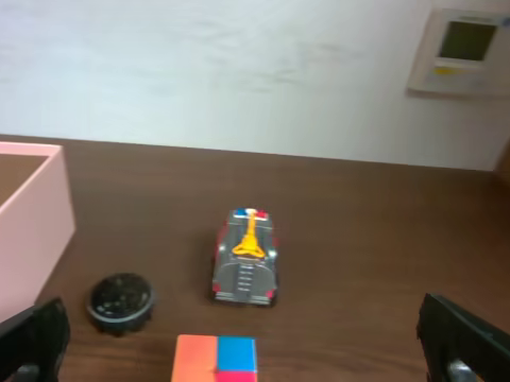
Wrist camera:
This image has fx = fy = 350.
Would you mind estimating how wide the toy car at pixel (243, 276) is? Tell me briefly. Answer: 47 mm wide.
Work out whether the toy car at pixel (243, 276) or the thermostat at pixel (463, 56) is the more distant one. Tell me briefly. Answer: Probably the thermostat.
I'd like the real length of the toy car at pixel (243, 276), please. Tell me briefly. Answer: Around 82 mm, longest side.
